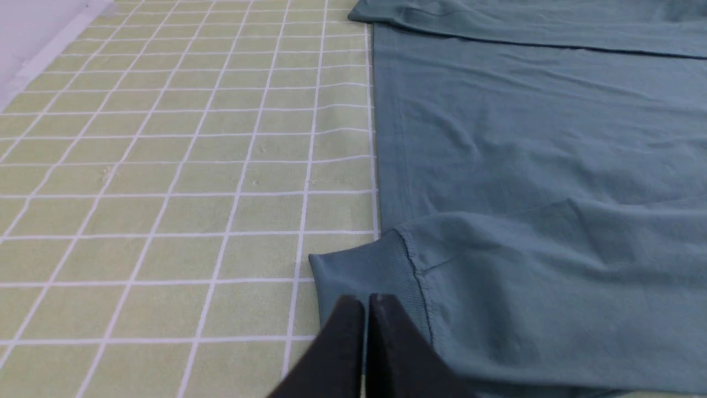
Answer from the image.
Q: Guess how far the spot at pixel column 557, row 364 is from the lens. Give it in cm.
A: 24.4 cm or so.
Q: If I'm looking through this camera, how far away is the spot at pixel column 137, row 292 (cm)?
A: The spot at pixel column 137, row 292 sits about 28.5 cm away.
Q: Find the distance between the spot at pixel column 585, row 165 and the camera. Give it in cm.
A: Depth: 36.4 cm.
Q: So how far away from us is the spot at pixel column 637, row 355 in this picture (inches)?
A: Estimated at 9.7 in.
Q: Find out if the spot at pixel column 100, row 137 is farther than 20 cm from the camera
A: yes
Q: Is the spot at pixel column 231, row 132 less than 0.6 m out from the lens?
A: yes
